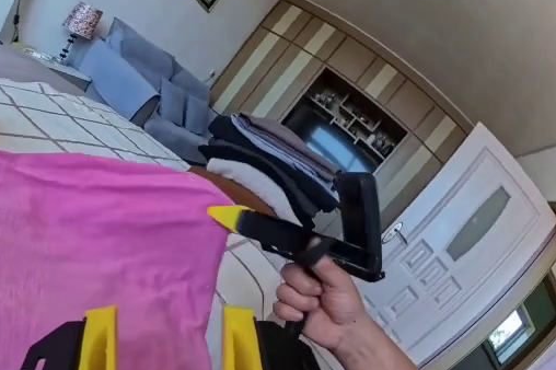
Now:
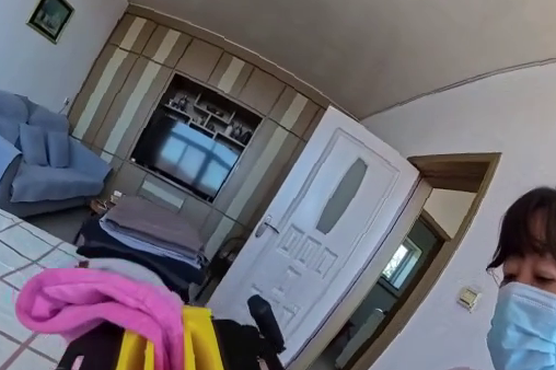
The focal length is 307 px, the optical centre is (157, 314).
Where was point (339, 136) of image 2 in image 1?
[485, 157]
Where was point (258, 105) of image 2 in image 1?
[405, 118]
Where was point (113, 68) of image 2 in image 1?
[263, 51]
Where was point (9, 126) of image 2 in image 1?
[152, 76]
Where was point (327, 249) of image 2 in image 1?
[453, 277]
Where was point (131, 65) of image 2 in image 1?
[282, 51]
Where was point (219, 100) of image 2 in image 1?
[366, 105]
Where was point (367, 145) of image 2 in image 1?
[511, 174]
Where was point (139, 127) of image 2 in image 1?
[282, 112]
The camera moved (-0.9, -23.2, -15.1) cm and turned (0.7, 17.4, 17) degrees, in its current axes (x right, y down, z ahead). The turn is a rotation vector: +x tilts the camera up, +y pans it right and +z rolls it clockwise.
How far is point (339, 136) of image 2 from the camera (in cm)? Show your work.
Match in image 1: (485, 157)
Lens distortion: too large to triangulate
Depth ≈ 190.4 cm
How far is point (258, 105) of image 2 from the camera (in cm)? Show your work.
Match in image 1: (405, 118)
Lens distortion: too large to triangulate
Depth ≈ 333.7 cm
